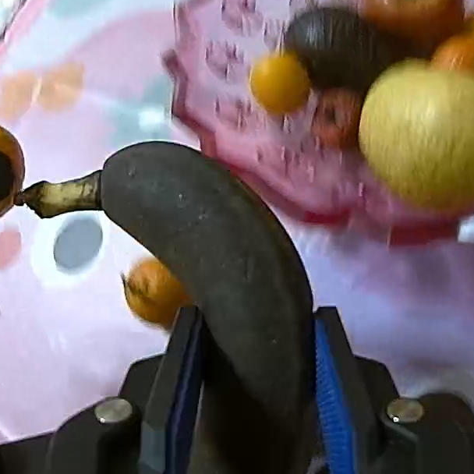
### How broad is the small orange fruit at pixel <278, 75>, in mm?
32 mm

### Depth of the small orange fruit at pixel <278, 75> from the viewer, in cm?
24.6 cm

